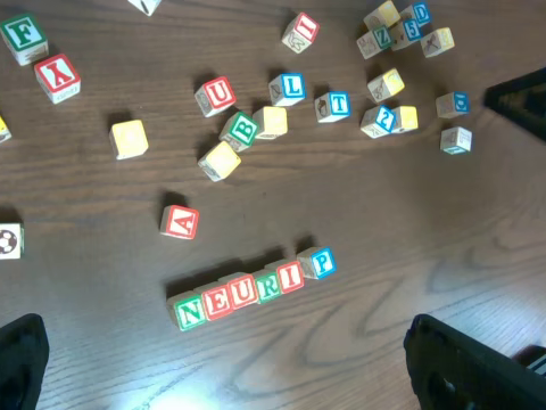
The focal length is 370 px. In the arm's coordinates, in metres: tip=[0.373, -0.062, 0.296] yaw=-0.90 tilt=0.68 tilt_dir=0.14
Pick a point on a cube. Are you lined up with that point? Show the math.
Cube: at (179, 222)
Spot straight below the gripper: (106, 270)
Error right in the picture ≈ 0.066 m
Error up in the picture ≈ 0.050 m
Picture right, in the arm's axes = (cos(yaw), sin(yaw)) = (cos(-0.90), sin(-0.90)) = (0.622, -0.783)
Picture up, in the arm's axes = (-sin(yaw), cos(yaw)) = (0.783, 0.622)
Move = error right × picture right + error up × picture up = 0.066 × (0.622, -0.783) + 0.050 × (0.783, 0.622) = (0.080, -0.021) m
Target = tip + move = (0.373, -0.062) + (0.080, -0.021) = (0.453, -0.083) m
Distance to move = √(0.080² + (-0.021)²) = 0.083 m
Lined up (within 0.02 m)? 0.083 ≥ 0.02, so no
